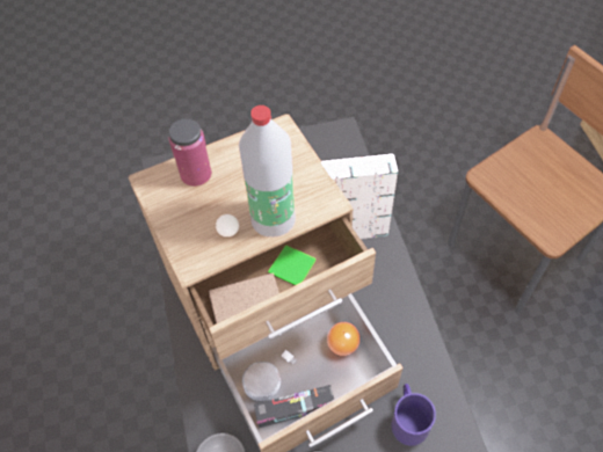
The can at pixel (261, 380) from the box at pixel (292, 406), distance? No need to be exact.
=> approx 0.1 m
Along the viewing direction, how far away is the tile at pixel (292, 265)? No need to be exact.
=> Looks like 1.4 m.
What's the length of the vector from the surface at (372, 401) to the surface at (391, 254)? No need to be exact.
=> Around 0.4 m.
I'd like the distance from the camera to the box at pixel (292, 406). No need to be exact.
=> 1.5 m.
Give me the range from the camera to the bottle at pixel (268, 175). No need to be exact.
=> Close to 1.1 m.
